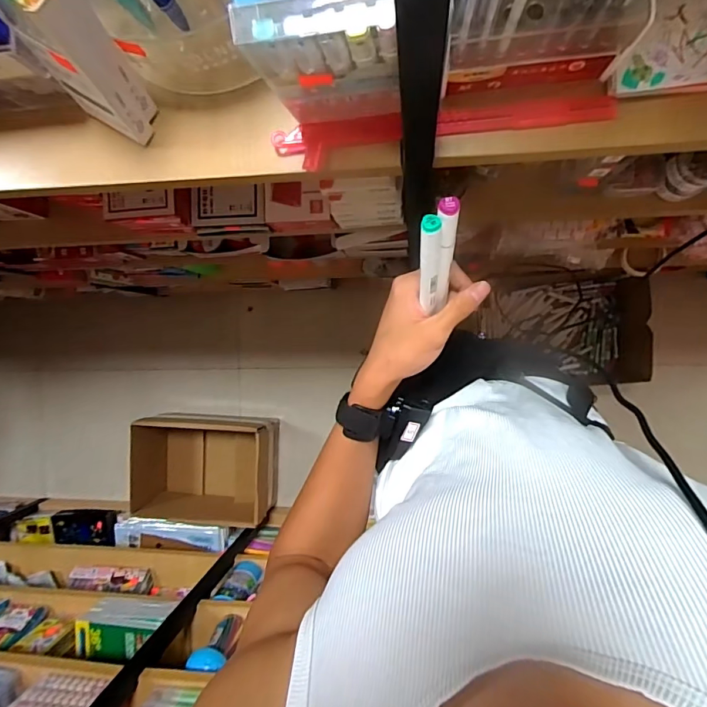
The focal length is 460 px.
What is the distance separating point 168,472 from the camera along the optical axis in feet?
4.844

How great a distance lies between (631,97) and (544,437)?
0.960 ft

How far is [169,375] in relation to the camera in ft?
5.409

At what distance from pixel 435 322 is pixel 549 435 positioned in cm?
13.8

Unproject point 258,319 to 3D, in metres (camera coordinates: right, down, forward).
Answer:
(-0.318, -0.113, 1.529)

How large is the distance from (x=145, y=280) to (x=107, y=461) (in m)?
0.776

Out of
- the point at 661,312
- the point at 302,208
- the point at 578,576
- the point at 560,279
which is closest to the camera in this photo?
the point at 578,576

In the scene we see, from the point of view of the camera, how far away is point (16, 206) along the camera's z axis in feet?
2.241

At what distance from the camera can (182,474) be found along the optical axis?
1.491 metres

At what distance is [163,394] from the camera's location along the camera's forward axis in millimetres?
1632

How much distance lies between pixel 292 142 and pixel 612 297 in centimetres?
123.3

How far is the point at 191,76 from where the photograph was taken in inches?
16.72

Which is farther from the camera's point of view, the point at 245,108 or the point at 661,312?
the point at 661,312

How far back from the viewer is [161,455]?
144.5 cm

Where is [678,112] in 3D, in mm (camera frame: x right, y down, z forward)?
(275, -204, 386)

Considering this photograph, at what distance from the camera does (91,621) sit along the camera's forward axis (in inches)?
36.34

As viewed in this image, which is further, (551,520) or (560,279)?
(560,279)

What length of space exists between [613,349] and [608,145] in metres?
1.121

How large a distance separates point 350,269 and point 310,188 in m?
0.584

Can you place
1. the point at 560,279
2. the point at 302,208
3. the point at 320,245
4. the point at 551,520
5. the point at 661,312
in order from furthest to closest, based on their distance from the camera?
the point at 661,312
the point at 560,279
the point at 320,245
the point at 302,208
the point at 551,520

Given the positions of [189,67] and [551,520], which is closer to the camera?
[551,520]

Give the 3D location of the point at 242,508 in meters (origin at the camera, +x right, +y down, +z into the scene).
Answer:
(-0.350, 0.487, 1.435)

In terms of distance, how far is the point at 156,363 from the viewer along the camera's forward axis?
165.9 centimetres
